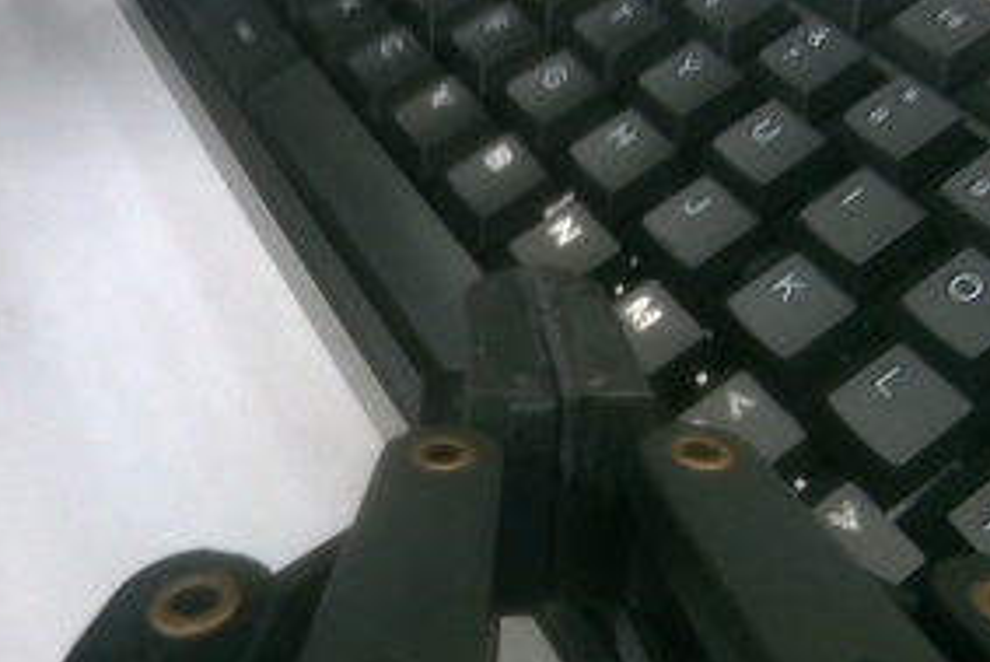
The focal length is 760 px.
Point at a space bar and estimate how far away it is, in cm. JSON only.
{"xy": [414, 267], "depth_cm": 12.6}
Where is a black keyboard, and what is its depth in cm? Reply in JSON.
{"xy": [592, 68], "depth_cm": 14.2}
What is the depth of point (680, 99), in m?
0.131
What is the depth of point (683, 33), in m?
0.144
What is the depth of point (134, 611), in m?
0.054
